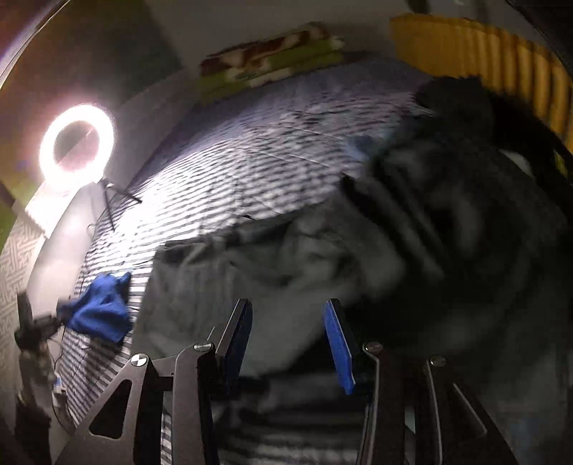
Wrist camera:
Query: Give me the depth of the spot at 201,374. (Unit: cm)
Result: That's 6.0 cm.
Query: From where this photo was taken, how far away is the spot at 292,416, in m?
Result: Maybe 0.169 m.
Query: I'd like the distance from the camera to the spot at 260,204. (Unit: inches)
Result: It's about 13.8 in away.
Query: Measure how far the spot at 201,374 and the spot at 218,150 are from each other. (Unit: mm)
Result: I'd say 621 mm.
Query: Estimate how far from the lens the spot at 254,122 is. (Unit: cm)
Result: It's about 60.8 cm away.
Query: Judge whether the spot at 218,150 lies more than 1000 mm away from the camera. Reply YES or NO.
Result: NO
